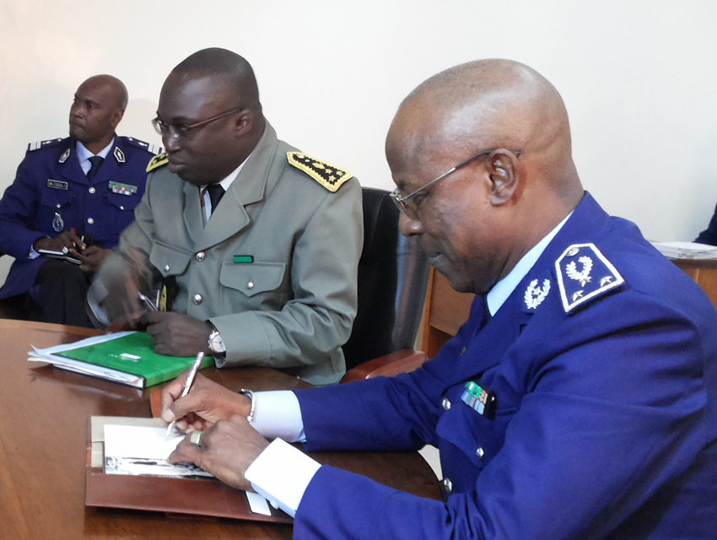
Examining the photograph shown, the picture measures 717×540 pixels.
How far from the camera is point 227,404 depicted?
128cm

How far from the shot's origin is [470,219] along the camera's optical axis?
1.11m

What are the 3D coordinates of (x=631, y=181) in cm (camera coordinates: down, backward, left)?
(-52, -439, -161)

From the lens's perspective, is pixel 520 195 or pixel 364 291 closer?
pixel 520 195

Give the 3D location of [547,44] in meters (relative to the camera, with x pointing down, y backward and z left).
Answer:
(-1.25, -4.12, -1.05)

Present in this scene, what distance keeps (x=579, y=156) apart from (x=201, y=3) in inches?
88.9

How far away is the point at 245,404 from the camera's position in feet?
4.27

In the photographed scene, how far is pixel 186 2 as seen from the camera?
140 inches

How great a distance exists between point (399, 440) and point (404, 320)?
2.38ft

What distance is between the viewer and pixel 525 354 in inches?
39.3

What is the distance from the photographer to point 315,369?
1.92 metres

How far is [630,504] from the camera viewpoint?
886 millimetres

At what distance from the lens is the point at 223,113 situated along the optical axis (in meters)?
1.91

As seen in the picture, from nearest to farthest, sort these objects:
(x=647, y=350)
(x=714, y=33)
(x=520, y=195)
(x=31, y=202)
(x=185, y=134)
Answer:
(x=647, y=350) < (x=520, y=195) < (x=185, y=134) < (x=31, y=202) < (x=714, y=33)

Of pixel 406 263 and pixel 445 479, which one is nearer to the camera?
pixel 445 479

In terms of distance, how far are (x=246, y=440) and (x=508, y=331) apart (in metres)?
0.42

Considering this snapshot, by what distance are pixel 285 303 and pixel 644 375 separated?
3.93ft

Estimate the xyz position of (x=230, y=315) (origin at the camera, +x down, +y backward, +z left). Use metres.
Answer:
(0.11, -1.74, 0.30)

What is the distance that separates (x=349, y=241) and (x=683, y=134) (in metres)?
3.27

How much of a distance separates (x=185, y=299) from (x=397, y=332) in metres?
0.58

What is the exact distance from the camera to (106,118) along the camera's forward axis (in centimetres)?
334

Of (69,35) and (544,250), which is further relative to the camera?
(69,35)

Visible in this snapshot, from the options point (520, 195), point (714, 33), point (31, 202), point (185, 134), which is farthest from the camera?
point (714, 33)
